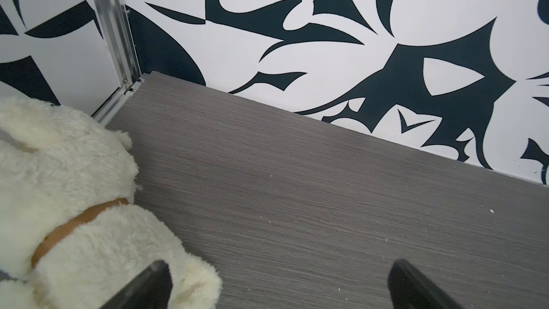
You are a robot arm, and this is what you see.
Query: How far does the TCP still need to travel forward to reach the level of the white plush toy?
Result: 9.2 cm
